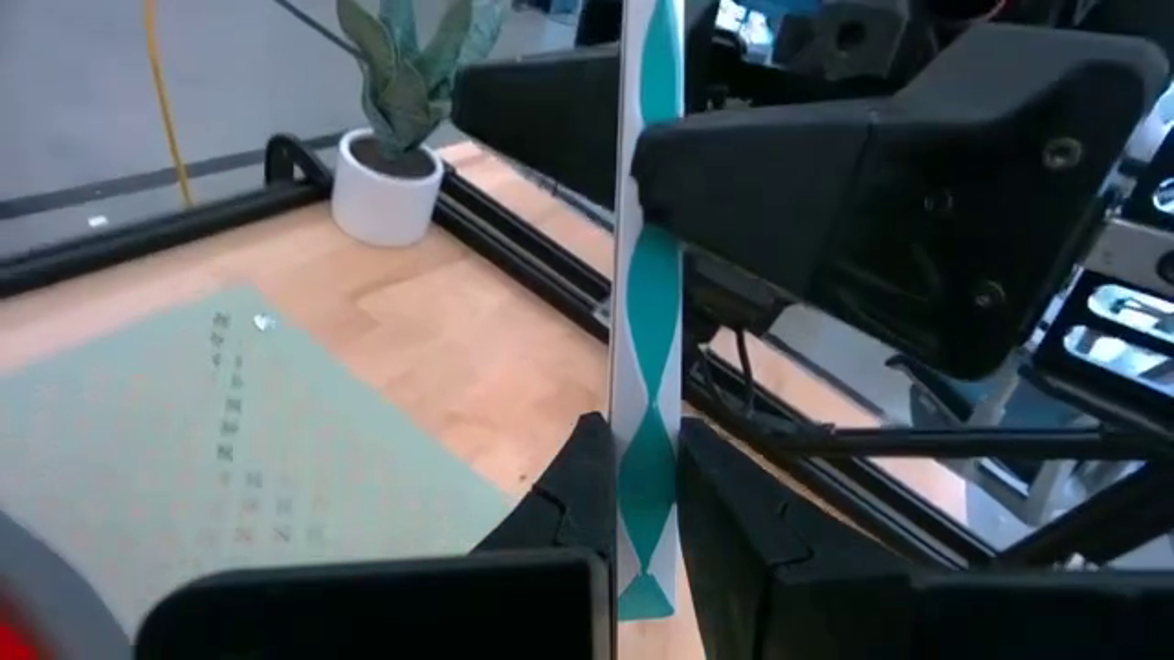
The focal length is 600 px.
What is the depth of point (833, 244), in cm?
9.2
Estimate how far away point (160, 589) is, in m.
0.18
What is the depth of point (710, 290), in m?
0.53
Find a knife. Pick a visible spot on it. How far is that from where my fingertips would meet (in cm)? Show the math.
Where the fingertips would meet: at (646, 439), depth: about 11.0 cm
Knife: at (641, 275), depth: about 8.9 cm
Forward = object depth - fingertip depth = 8.9 - 11.0 = -2.1 cm
Right of the fingertips: about -0.3 cm
Down from the fingertips: about -2.8 cm
Straight-line distance = sqrt(forward^2 + right^2 + down^2) = sqrt((-2.1)^2 + (-0.3)^2 + (-2.8)^2) = 3.5 cm
